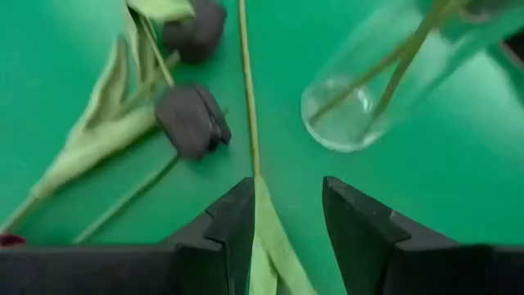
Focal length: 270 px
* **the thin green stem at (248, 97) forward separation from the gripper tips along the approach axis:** 9.3 cm.
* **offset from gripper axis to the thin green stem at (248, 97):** Left: 2.0 cm; up: 2.2 cm.
